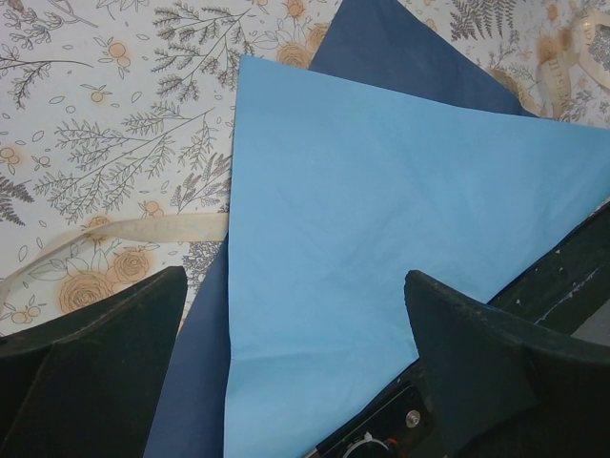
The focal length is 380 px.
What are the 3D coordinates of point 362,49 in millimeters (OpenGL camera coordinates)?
(68, 191, -386)

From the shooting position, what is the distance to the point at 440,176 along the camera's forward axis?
1.354 feet

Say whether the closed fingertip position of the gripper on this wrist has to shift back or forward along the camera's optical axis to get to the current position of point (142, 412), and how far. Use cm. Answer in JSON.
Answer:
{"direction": "back", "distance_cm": 4.0}

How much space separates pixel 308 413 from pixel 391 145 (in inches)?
10.88

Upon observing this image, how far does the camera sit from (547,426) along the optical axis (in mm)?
67

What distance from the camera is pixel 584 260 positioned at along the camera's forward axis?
0.528 m

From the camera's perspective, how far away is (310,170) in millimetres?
363

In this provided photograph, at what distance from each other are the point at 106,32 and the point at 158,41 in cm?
4.0

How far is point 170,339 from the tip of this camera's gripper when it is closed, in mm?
51

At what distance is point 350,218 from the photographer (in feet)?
1.233

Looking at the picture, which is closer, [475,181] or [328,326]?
[328,326]

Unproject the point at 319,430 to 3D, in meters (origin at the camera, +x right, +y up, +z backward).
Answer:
(0.021, -0.184, -0.345)

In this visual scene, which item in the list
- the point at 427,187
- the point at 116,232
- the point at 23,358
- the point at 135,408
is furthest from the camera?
the point at 427,187

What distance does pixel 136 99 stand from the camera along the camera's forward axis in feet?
1.018

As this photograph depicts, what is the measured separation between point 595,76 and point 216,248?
583 mm

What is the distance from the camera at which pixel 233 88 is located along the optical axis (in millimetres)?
339

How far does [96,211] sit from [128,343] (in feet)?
0.780

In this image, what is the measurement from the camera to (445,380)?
0.109 meters

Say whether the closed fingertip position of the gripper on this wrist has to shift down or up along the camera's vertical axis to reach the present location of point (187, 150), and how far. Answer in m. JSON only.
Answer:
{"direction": "up", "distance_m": 0.090}

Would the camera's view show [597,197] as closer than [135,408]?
No

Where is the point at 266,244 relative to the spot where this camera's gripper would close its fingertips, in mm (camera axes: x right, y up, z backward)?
(-27, 7, -195)

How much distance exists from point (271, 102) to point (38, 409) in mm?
325

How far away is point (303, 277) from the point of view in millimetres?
355

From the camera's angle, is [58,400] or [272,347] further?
[272,347]

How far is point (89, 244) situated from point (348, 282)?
0.235 metres

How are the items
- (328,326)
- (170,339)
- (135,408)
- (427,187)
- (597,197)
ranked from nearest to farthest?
(135,408) < (170,339) < (328,326) < (427,187) < (597,197)

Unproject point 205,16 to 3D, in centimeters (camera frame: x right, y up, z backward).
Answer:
(-8.2, 19.2, -32.9)
